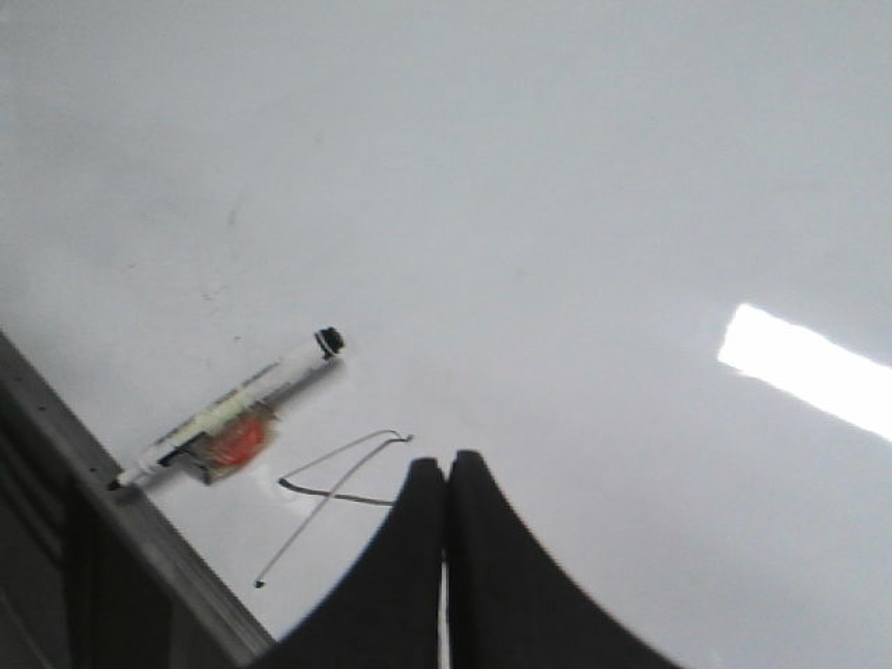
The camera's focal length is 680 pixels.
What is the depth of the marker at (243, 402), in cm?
35.4
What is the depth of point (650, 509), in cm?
28.7
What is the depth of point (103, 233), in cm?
46.3
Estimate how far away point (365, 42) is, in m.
0.460
